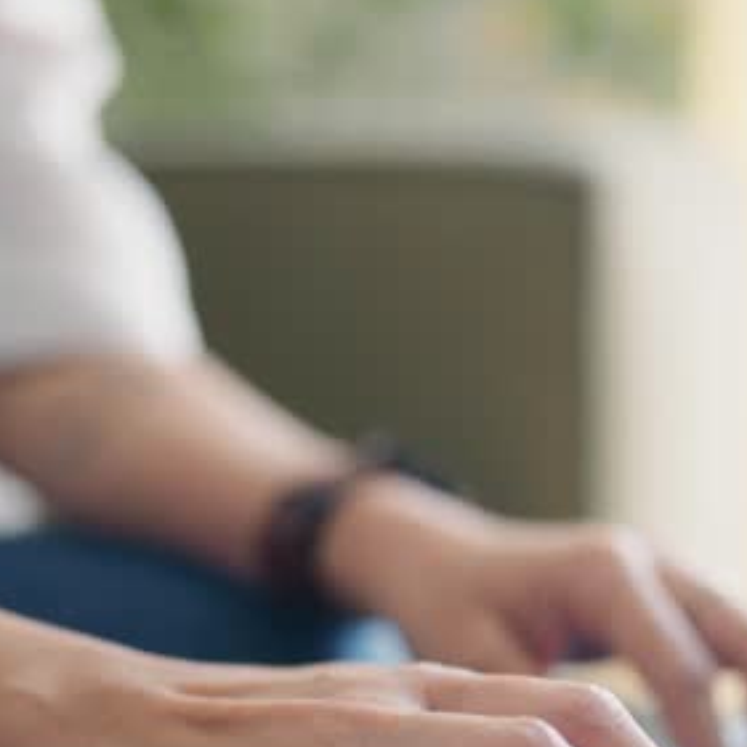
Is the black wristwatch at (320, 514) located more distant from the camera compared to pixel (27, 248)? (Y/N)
N
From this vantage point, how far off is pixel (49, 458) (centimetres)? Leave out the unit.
121.9
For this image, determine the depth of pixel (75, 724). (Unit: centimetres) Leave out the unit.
76.4
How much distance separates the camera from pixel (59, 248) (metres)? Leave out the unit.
1.221
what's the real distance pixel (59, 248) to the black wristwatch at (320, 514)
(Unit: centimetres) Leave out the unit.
22.4
